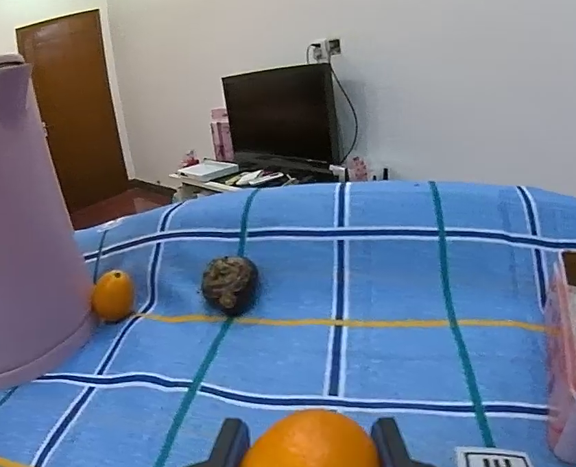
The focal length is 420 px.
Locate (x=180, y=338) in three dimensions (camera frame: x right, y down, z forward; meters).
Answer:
(-0.075, 0.070, 0.276)

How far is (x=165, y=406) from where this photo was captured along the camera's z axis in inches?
8.33

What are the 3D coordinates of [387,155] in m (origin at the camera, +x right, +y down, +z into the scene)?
(0.401, -0.332, 1.693)

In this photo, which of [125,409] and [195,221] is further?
[195,221]

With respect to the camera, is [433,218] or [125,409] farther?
[433,218]

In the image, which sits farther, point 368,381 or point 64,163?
point 64,163

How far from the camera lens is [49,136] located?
3718 millimetres

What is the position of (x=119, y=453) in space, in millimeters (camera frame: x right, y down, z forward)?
(-89, 108, 181)

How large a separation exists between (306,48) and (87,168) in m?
3.050

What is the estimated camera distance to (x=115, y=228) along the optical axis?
39.8 centimetres

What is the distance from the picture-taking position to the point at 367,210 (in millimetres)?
335

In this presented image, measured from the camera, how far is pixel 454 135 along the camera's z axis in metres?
1.421

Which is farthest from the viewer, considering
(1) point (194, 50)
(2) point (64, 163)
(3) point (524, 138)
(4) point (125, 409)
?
(2) point (64, 163)

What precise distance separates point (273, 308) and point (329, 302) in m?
0.041

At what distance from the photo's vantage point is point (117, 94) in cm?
406.3

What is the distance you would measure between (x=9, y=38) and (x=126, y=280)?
445.5cm

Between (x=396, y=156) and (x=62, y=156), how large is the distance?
11.580 ft

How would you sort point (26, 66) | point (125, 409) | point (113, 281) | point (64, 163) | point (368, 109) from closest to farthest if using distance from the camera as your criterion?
1. point (125, 409)
2. point (26, 66)
3. point (113, 281)
4. point (368, 109)
5. point (64, 163)

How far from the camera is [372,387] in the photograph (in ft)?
0.701

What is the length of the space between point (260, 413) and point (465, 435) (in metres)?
0.106

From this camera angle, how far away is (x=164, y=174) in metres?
3.640

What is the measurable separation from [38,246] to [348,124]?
1680mm

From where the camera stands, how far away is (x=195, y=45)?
260.2 centimetres
